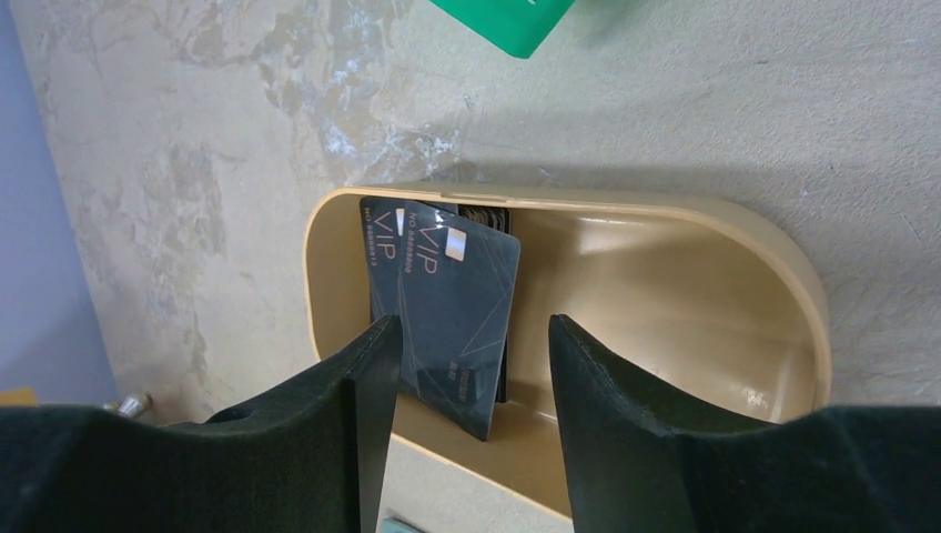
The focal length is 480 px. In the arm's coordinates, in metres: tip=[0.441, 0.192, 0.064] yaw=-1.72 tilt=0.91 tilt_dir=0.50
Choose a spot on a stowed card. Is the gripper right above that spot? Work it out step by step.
Stowed card: at (458, 254)
Spot straight below the gripper: (513, 307)
Offset right in the picture ≈ -0.023 m
Offset up in the picture ≈ 0.017 m
Picture right, in the arm's axes = (cos(yaw), sin(yaw)) = (cos(-1.72), sin(-1.72)) = (-0.149, -0.989)
Picture up, in the arm's axes = (-sin(yaw), cos(yaw)) = (0.989, -0.149)
Move = offset right × picture right + offset up × picture up = -0.023 × (-0.149, -0.989) + 0.017 × (0.989, -0.149) = (0.020, 0.020) m
Target = tip + move = (0.441, 0.192) + (0.020, 0.020) = (0.461, 0.212) m
Distance to move = √(0.020² + 0.020²) = 0.028 m
Lined up (within 0.02 m)? 0.028 ≥ 0.02, so no
